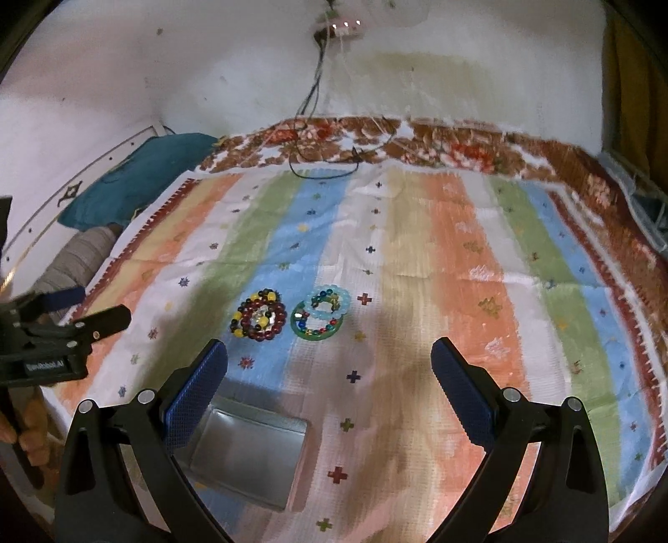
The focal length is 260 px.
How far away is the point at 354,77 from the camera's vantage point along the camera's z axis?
0.727 metres

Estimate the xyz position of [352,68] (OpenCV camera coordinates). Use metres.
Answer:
(0.066, -0.729, 0.703)

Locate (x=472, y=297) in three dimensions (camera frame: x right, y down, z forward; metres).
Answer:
(0.205, 0.036, 0.340)

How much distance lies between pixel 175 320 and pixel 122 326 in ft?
0.848

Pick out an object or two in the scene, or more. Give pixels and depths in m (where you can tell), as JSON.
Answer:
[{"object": "tin", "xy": [246, 451], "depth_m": 0.222}, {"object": "bracelets", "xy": [260, 314]}]

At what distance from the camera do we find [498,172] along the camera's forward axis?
2.009 feet

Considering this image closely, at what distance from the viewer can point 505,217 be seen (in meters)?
0.475

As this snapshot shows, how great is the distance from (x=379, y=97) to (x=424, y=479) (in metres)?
1.030

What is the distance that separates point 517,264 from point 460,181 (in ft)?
1.005

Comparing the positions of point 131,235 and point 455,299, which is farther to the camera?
point 131,235

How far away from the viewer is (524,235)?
43.1 cm

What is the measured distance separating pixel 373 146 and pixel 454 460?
81.1 centimetres

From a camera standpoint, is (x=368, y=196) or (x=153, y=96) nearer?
(x=368, y=196)

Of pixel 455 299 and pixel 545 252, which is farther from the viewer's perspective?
pixel 545 252

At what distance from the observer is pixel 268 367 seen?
0.997ft

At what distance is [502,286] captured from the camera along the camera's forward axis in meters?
0.347

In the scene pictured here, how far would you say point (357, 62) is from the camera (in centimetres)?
68.2

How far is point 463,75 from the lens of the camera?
0.618 m
